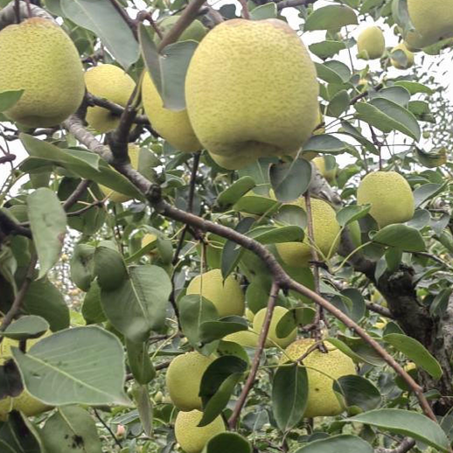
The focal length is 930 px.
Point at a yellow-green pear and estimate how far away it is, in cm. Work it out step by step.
Position in the image: (252, 90)
Edges: (250, 163), (254, 21)
Size in the image = sqrt((254 - 250)**2 + (163 - 21)**2) = 142 px
Real size ~ 9.0 cm
Distance = focal length * real size / size in the image = 930 * 9.0 / 142 = 58.9 cm
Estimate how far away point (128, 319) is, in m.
0.66
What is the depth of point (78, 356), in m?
0.52
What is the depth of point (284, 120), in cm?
58.9
